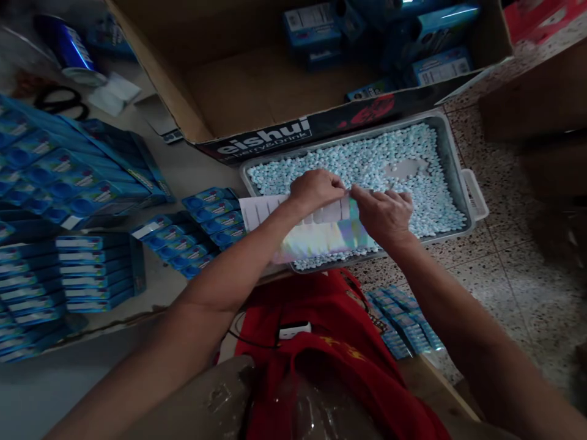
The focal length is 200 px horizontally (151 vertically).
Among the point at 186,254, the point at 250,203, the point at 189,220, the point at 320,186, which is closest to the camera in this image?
the point at 320,186

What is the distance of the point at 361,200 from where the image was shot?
32.5 centimetres

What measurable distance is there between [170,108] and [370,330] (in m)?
0.68

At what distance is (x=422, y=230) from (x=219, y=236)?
0.49 metres

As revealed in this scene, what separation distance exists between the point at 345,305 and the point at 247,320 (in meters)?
0.26

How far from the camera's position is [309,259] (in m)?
0.49

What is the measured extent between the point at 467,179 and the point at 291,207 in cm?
112.2

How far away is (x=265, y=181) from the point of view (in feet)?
1.56

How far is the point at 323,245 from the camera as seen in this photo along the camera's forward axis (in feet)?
1.58

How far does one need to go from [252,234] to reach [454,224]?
0.52m

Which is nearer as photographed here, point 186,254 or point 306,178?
point 306,178

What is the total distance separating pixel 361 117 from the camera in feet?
1.15

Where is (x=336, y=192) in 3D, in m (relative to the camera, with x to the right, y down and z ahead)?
(0.066, -0.055, 0.298)

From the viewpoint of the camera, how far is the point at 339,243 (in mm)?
476

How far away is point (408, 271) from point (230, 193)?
1.335ft

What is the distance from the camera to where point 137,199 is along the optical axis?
1.163 ft

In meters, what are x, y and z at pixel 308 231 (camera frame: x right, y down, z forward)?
(0.037, 0.036, 0.477)

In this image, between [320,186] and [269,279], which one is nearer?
[320,186]

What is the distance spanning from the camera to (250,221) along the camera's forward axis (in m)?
0.35

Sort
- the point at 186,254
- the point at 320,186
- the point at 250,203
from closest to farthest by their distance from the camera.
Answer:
1. the point at 320,186
2. the point at 250,203
3. the point at 186,254

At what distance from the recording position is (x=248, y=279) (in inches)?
10.71

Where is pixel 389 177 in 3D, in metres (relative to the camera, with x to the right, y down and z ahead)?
(0.240, -0.142, 0.475)

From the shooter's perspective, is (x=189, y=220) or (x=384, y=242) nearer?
(x=384, y=242)
